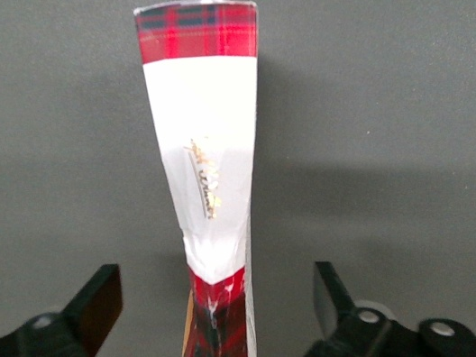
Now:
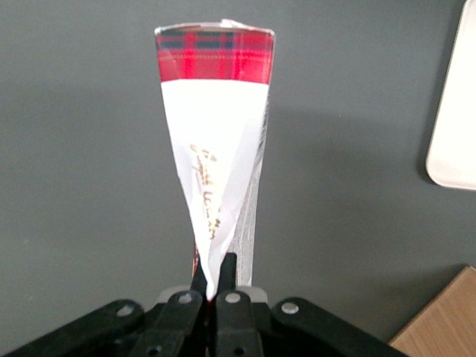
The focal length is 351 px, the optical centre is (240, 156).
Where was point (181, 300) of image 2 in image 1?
on the gripper
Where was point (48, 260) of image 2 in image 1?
out of view
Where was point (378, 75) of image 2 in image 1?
[445, 33]
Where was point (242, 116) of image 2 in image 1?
moved
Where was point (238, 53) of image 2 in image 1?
moved
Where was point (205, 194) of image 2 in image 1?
moved
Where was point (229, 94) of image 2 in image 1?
moved
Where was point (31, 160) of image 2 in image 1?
out of view
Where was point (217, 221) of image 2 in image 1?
moved
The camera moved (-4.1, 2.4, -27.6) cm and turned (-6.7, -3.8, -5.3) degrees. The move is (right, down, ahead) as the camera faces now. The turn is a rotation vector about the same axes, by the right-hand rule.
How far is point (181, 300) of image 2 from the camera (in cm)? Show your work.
Match in image 1: it moves with the camera, so can't triangulate
Depth ≈ 11.5 cm
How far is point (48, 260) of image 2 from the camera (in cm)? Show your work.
Match in image 1: out of view, so can't triangulate
Depth ≈ 59.2 cm
